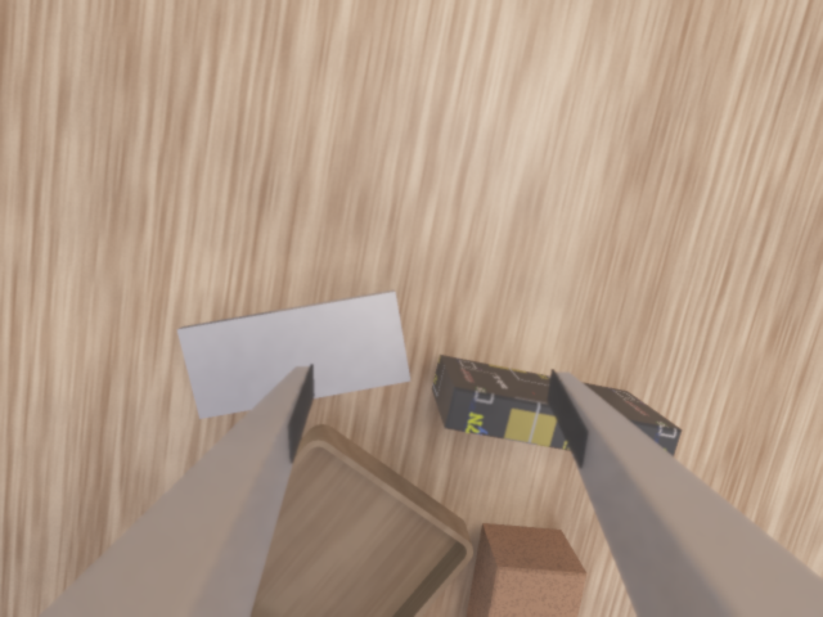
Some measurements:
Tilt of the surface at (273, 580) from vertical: 90°
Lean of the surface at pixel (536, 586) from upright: 90°
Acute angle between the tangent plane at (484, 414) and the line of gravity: 90°
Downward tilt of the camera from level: 79°
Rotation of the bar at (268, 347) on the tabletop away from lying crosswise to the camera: 9°
